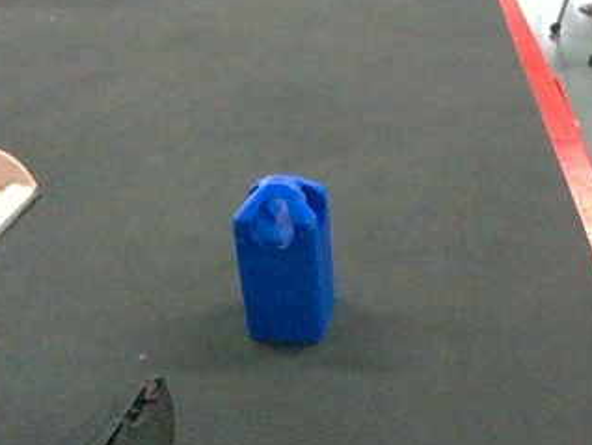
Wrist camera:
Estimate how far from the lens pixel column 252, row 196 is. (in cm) Around 42.2 cm.
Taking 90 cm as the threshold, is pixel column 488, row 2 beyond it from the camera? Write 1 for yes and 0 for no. 1
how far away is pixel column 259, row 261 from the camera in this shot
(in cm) About 43.0 cm.
